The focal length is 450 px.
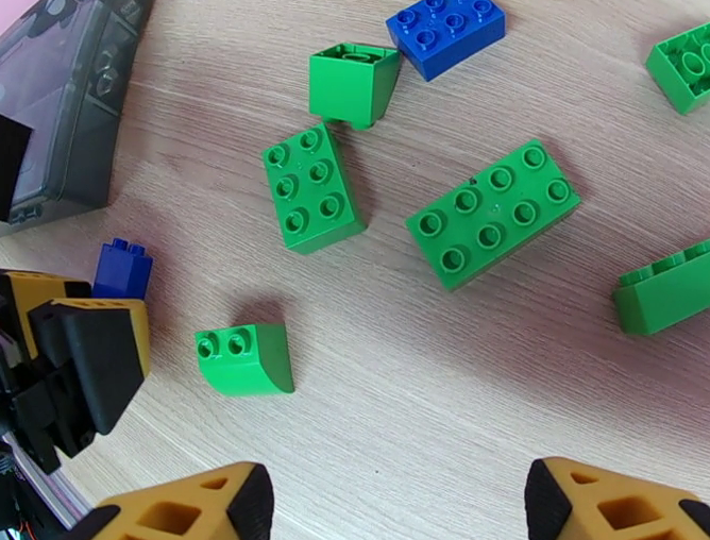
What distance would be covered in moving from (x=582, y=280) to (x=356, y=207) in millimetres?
100

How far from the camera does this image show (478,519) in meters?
0.167

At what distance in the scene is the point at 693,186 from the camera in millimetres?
155

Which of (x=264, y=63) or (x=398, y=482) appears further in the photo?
(x=264, y=63)

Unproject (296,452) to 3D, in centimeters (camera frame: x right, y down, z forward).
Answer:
(-2.8, 8.4, 19.4)

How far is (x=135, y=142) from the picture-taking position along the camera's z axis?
246 mm

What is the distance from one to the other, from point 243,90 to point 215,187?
56 millimetres

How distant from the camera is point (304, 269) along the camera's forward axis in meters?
0.202

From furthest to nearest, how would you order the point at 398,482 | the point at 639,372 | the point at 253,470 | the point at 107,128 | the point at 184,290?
1. the point at 107,128
2. the point at 184,290
3. the point at 398,482
4. the point at 639,372
5. the point at 253,470

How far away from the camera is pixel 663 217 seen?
158 millimetres

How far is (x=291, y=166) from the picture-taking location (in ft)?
0.618

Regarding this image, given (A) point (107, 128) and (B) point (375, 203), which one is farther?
(A) point (107, 128)

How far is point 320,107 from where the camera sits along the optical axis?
19.3 centimetres

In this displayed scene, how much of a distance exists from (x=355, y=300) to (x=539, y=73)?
13.5 cm

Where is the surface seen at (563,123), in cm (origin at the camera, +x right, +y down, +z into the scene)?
(9.2, -6.5, 17.6)

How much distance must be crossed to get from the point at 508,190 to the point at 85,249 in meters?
0.251

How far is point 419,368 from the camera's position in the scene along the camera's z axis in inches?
7.19

